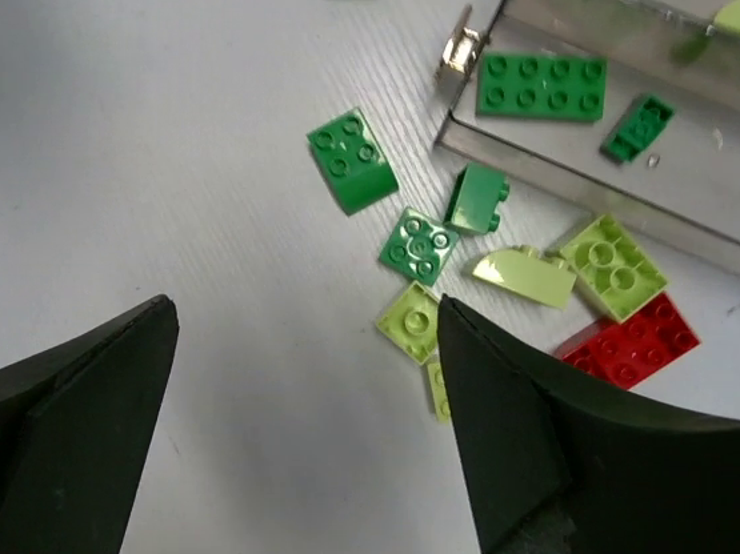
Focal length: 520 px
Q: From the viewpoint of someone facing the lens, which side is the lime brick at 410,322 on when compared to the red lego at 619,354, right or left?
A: Right
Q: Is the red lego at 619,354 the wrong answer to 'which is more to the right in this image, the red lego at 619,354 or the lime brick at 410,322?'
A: No
